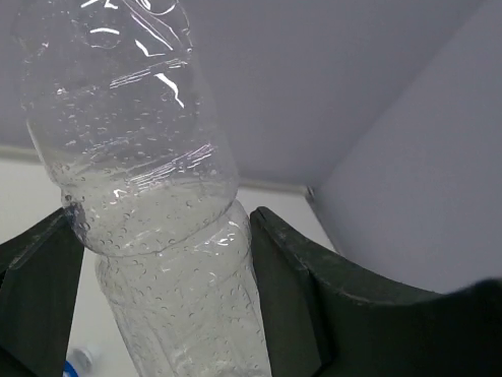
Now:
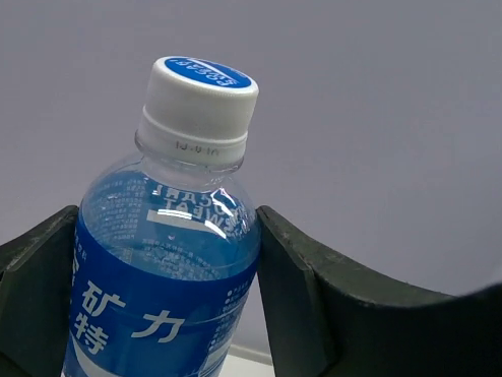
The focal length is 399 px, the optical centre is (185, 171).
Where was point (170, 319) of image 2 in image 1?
moved
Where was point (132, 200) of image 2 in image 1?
moved
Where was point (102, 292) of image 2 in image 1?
moved
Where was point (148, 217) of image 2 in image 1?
moved
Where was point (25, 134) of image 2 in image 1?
out of view
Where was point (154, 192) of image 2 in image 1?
moved
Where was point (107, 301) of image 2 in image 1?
moved
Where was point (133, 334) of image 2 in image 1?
moved
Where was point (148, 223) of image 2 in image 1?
moved
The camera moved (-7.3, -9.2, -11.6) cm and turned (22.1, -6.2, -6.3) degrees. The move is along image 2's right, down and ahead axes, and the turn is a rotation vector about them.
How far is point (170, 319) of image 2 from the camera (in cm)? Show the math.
In image 1: it moved, so can't triangulate
Depth: about 11.0 cm
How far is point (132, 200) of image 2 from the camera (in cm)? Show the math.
In image 1: it moved, so can't triangulate
Depth: about 11.8 cm
